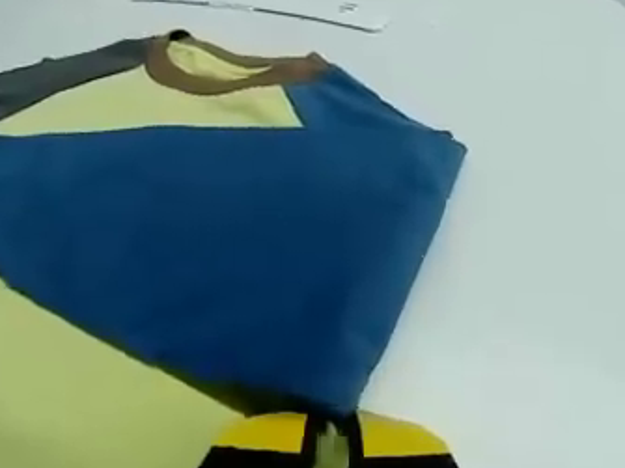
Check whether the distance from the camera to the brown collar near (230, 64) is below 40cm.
yes
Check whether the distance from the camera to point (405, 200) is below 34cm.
yes
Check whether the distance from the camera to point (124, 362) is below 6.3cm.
no
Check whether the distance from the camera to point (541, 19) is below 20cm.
no
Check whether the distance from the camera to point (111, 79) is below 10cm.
no
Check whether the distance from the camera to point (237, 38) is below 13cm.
no
